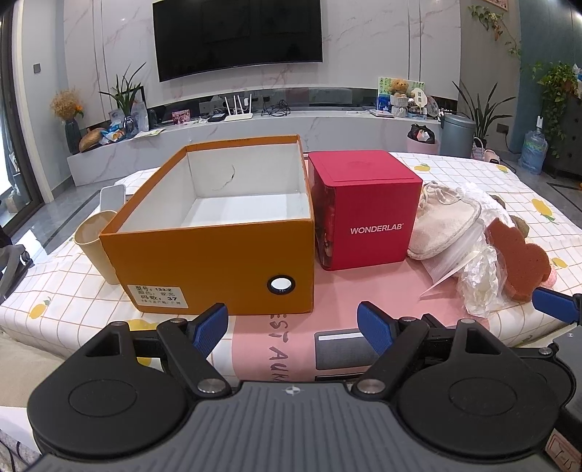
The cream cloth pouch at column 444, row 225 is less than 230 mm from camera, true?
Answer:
no
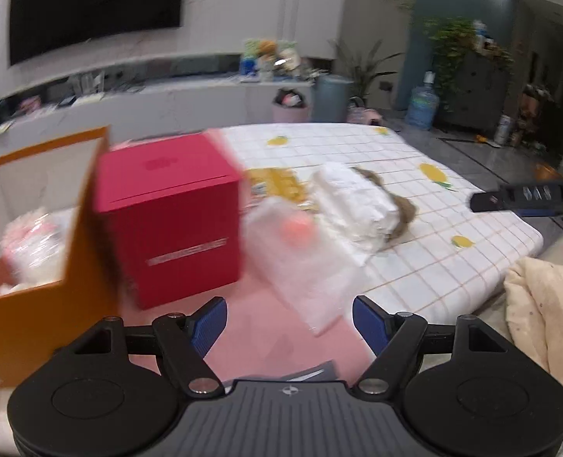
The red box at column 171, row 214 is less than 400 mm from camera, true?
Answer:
yes
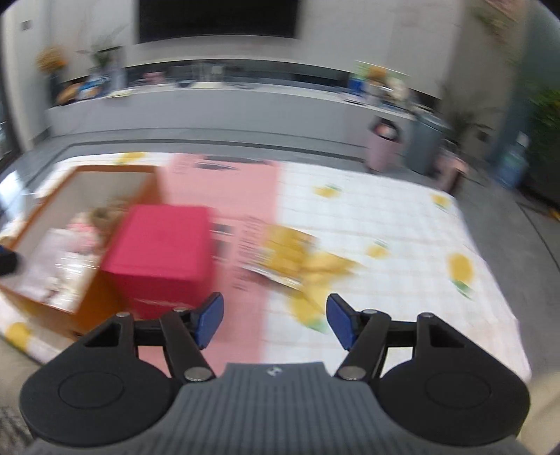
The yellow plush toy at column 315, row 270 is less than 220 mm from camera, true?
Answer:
no
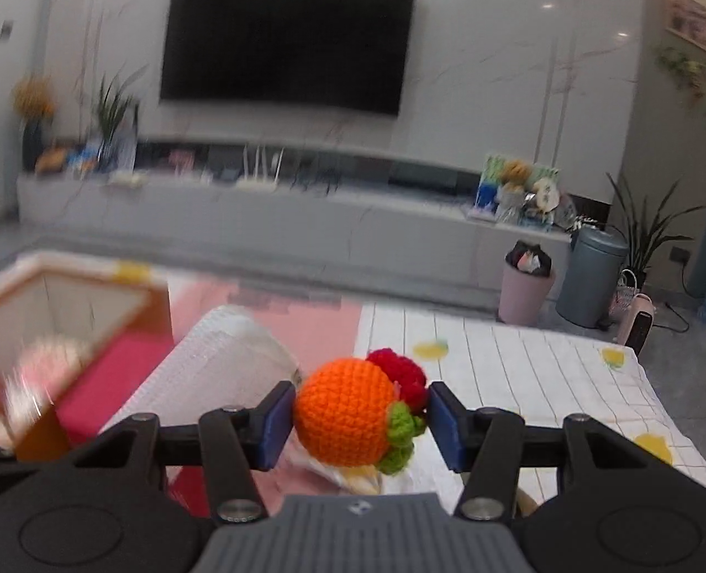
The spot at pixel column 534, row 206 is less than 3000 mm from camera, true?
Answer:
yes
